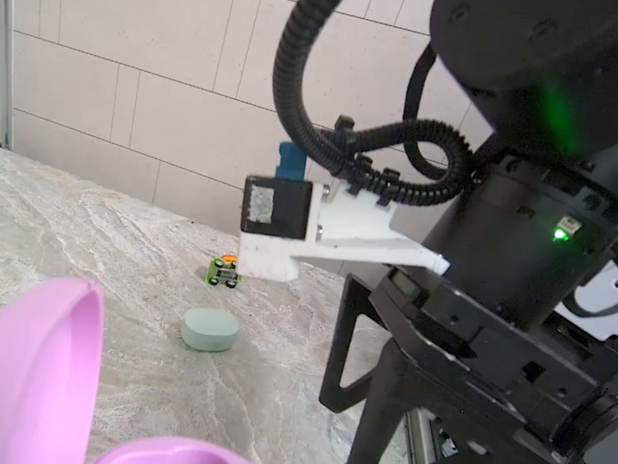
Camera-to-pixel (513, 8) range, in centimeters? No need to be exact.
It's 16 centimetres away.

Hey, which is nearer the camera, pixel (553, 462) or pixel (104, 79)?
Pixel (553, 462) is closer to the camera.

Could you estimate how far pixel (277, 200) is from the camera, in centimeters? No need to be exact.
Somewhere near 21 centimetres.

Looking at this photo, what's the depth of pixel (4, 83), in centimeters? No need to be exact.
66 centimetres from the camera.

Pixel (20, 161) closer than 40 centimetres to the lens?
no

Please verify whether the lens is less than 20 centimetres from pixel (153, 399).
no

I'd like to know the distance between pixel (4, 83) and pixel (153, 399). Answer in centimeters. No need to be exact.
It's about 64 centimetres.

